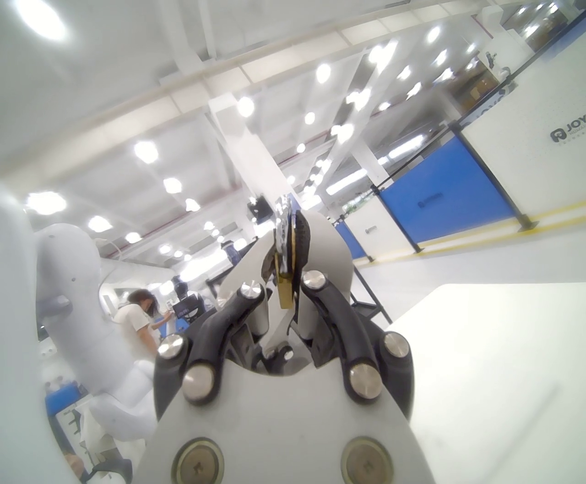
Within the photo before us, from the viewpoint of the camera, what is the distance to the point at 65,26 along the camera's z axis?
163.1cm

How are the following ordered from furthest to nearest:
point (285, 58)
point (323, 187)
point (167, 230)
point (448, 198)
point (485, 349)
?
point (323, 187), point (167, 230), point (285, 58), point (448, 198), point (485, 349)

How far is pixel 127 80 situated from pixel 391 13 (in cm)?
393.9

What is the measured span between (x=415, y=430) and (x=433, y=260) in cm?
286.9

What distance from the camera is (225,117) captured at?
2.54 meters

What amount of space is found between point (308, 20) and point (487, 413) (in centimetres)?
414.8

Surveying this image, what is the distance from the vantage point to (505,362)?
12.52 inches

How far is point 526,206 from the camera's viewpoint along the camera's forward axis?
1779 mm

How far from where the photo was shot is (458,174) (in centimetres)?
218.8

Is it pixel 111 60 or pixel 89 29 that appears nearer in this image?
pixel 89 29

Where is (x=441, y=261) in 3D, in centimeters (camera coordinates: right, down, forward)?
(179.2, 31.3, 249.8)

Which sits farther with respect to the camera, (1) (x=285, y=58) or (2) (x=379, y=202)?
(2) (x=379, y=202)

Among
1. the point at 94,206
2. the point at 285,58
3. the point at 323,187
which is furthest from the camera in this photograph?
the point at 323,187

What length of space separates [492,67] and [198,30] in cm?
558.8

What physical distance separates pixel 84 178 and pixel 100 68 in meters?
1.45

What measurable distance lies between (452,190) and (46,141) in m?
4.51

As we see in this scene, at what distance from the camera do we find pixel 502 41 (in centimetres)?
365.1

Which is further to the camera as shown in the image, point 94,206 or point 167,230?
point 167,230

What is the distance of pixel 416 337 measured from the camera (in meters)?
0.52

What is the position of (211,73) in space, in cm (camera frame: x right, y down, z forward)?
(-92.2, -195.8, 258.8)

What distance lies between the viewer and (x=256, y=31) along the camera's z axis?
8.760 feet

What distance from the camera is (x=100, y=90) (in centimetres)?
227.9

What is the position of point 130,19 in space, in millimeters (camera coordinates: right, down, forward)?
(-1492, -2052, 1901)
